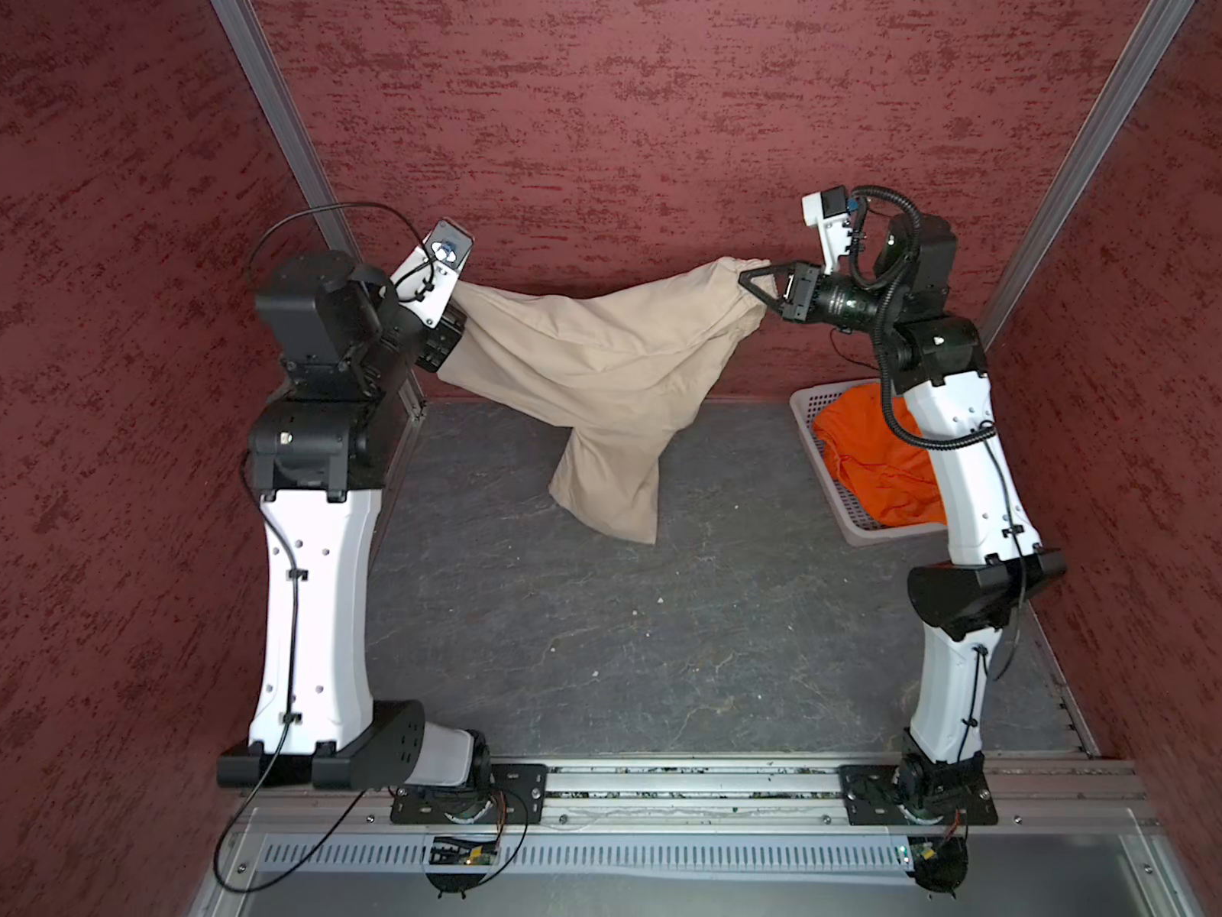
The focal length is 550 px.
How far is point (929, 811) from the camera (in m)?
0.688
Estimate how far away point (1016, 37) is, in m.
0.752
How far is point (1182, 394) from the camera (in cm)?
70.9
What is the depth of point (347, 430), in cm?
38.4
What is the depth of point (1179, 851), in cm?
70.8
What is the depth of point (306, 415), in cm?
39.1
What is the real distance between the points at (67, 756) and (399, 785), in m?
0.366
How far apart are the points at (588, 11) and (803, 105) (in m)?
0.324
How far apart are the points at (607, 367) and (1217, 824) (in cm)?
92.1
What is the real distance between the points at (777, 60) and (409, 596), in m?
0.997
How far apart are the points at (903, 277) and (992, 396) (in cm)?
14.3
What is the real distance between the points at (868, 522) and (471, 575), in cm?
72.4
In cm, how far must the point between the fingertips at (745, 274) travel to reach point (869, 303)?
15.9
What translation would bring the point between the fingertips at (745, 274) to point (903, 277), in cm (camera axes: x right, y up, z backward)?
13.4, -4.7, 13.9
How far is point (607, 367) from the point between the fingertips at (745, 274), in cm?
20.8
